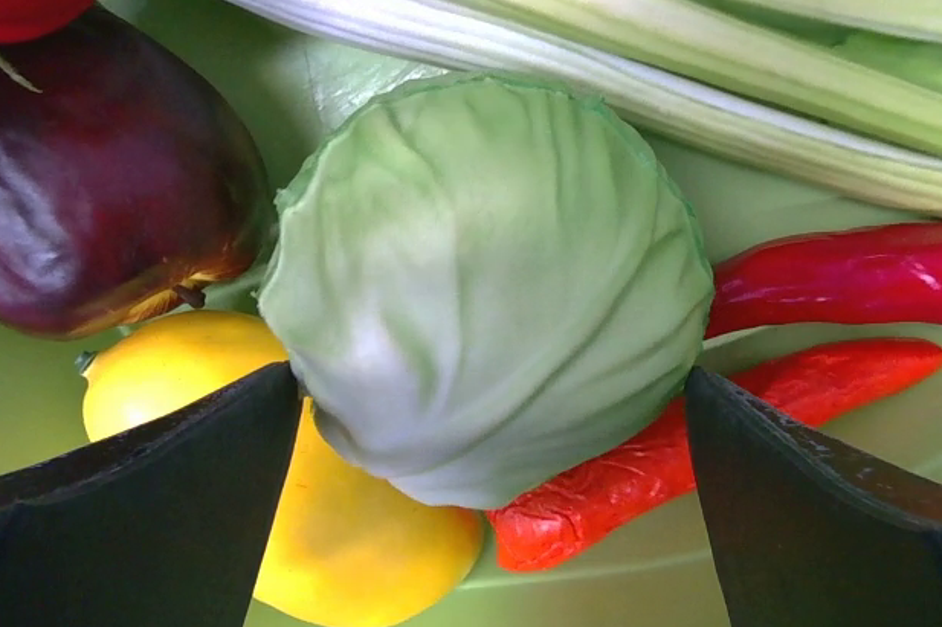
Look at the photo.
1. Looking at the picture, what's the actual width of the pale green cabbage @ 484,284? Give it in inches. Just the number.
3.2
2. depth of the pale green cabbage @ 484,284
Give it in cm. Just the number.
11.4
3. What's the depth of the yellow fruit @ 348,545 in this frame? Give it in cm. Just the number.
17.1
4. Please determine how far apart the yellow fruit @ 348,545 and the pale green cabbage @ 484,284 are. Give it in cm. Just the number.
9.5
